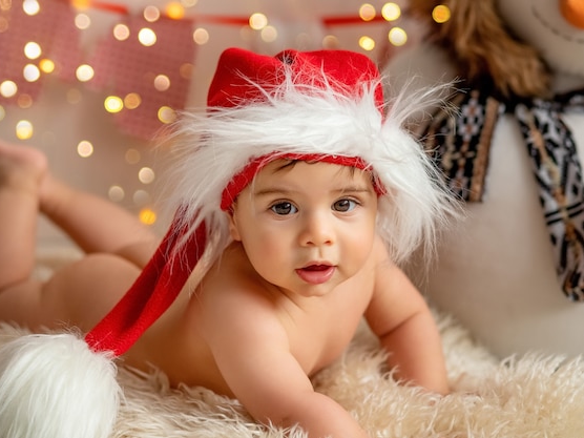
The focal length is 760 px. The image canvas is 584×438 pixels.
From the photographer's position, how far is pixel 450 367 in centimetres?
100

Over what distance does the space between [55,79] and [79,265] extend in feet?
1.93

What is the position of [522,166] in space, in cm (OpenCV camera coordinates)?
(31, -7, 102)

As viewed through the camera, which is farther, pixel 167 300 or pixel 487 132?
pixel 487 132

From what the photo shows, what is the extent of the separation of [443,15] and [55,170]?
0.85 meters

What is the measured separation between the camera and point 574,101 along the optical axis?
1054 millimetres

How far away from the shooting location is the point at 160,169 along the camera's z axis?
143 centimetres

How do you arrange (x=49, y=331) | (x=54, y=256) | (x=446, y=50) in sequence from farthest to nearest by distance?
(x=54, y=256) → (x=446, y=50) → (x=49, y=331)

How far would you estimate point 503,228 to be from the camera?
3.36 ft

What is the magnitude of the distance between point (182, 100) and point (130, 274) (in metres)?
0.56

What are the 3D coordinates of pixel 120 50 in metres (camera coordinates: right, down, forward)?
(-0.33, -0.33, 1.47)

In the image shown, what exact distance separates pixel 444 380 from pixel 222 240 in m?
0.33

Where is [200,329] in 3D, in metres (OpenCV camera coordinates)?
(-0.10, 0.12, 0.86)

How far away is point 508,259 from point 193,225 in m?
0.44

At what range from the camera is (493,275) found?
104cm

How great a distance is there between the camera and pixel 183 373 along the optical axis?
901 mm

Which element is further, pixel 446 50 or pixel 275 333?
pixel 446 50

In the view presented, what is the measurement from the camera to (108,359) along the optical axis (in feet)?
2.58

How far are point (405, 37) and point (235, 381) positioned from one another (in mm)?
815

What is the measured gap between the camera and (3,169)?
1181 millimetres

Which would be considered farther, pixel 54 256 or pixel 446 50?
pixel 54 256

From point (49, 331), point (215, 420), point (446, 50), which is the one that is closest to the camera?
point (215, 420)

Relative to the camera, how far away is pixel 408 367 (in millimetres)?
952
